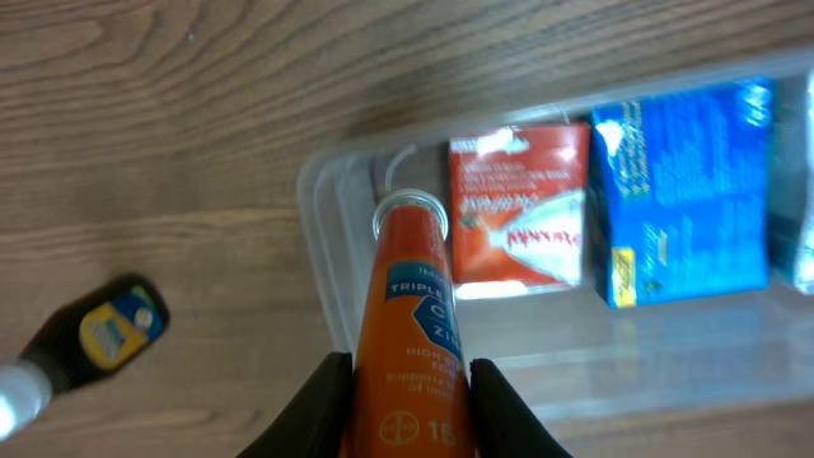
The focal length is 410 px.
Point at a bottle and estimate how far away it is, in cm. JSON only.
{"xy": [92, 337], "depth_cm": 24.3}
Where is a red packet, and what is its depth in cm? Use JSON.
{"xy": [518, 166], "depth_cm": 21.5}
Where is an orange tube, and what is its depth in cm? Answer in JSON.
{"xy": [411, 414], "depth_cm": 7.4}
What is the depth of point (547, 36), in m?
0.23
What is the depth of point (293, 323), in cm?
29.8
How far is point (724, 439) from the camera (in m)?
0.29
